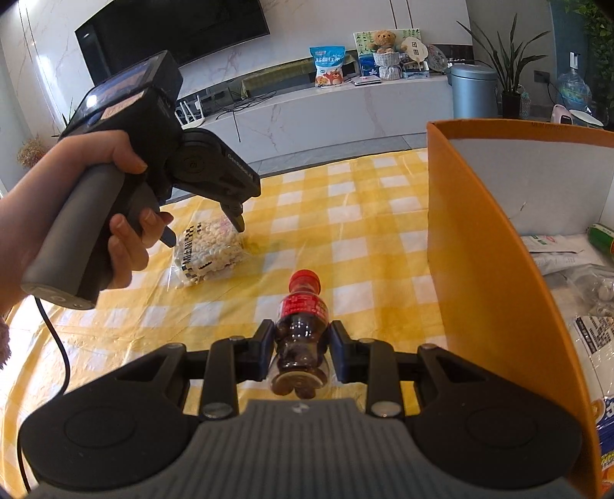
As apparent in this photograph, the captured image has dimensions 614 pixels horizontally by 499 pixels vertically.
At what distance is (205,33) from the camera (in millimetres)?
1133

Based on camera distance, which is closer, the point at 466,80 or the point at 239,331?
the point at 239,331

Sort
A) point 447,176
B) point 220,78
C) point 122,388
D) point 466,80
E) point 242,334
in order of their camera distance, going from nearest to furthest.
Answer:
point 122,388, point 447,176, point 242,334, point 466,80, point 220,78

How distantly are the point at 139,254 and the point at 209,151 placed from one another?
0.266 feet

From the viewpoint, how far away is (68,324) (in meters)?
0.279

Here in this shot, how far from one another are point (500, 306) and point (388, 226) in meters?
0.185

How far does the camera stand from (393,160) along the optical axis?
13.95 inches

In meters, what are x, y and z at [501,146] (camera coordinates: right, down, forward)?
(0.133, -0.076, 0.149)

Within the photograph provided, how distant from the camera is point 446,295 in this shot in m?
0.168

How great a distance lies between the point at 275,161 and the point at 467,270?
4.745ft

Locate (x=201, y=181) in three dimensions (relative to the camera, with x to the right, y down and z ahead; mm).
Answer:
(-75, -58, 199)

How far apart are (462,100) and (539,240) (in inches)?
49.47

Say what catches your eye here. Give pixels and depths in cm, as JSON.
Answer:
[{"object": "orange box", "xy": [479, 238], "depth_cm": 10.1}, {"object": "small dark cola bottle", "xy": [301, 326], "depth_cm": 12.0}]

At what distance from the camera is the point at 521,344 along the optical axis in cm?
6.7

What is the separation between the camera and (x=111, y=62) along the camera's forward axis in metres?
1.166

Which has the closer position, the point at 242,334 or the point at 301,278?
the point at 301,278

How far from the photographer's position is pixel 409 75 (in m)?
1.223

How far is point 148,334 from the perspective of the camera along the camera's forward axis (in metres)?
0.236
